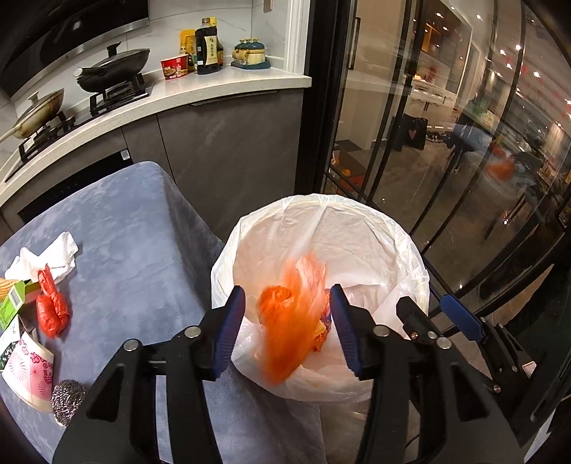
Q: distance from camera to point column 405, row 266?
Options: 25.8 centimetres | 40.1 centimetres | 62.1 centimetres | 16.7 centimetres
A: 25.8 centimetres
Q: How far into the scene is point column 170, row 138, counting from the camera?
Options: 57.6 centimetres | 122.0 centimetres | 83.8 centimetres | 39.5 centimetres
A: 57.6 centimetres
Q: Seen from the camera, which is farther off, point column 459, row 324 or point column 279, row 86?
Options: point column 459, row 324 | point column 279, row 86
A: point column 279, row 86
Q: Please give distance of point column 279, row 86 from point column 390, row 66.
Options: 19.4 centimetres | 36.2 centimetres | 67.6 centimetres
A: 36.2 centimetres
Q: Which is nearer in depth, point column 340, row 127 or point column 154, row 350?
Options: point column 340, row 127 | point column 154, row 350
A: point column 154, row 350
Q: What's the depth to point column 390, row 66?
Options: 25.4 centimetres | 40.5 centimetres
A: 40.5 centimetres
